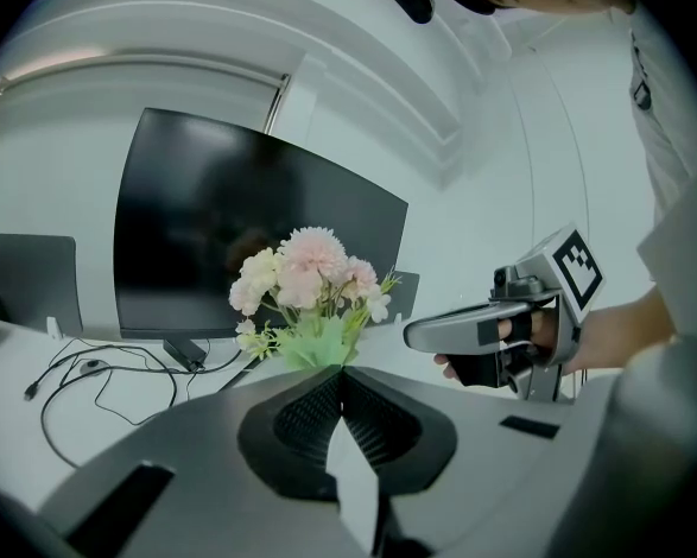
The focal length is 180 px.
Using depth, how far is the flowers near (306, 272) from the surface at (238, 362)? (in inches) 13.4 inches
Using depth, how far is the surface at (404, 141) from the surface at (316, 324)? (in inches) 38.3 inches
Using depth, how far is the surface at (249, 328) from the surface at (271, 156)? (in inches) 10.5 inches
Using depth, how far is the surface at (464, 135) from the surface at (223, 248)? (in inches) 57.3 inches
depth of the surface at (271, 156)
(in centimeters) 24.5 centimeters
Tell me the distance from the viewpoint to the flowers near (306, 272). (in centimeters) 15.1 centimeters
